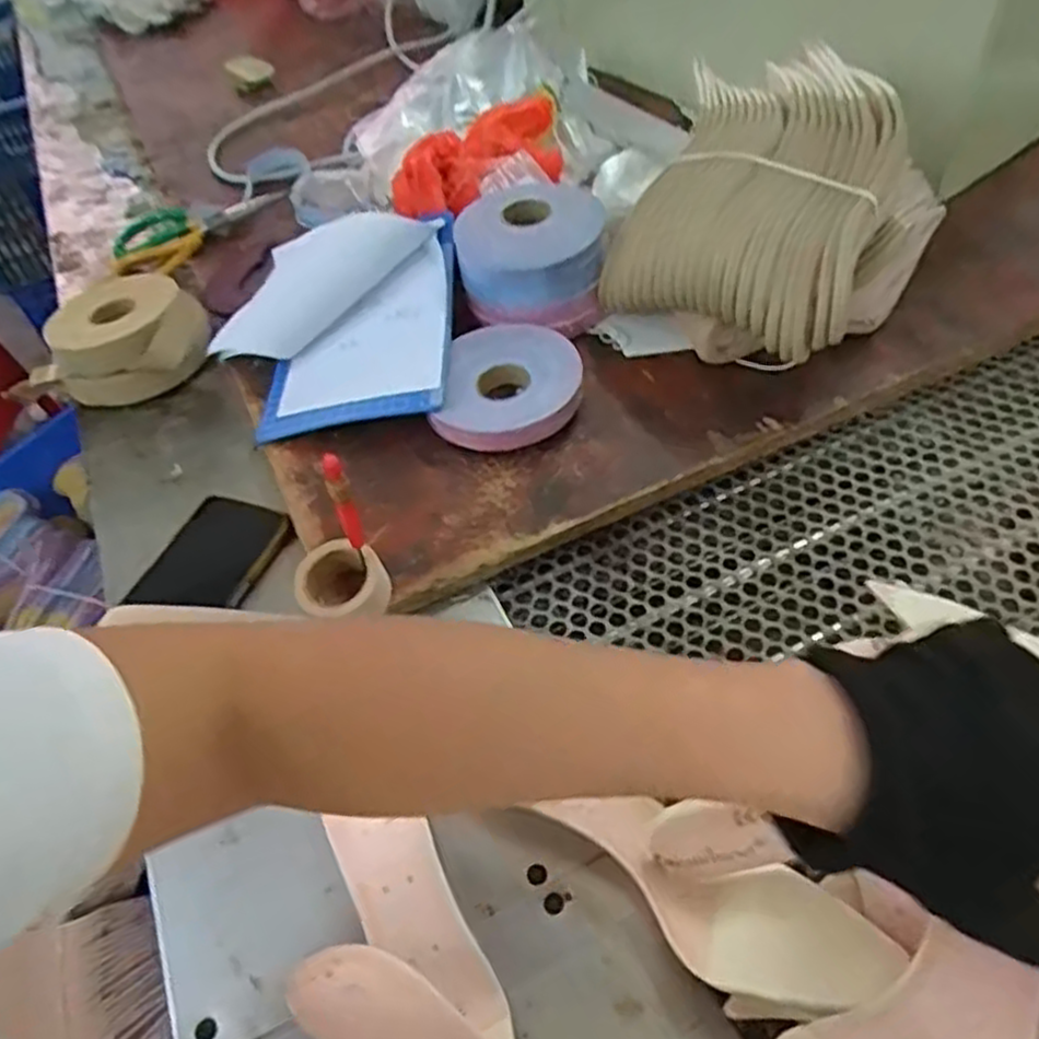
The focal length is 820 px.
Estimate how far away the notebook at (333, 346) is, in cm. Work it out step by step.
Opposite edges: (210, 343), (450, 342)
Real size ≈ 19.1 cm
Apparent size = sqrt((450 - 210)^2 + (343 - 342)^2) = 240 px
Distance = focal length * real size / apparent size = 820 * 19.1 / 240 = 65.3 cm
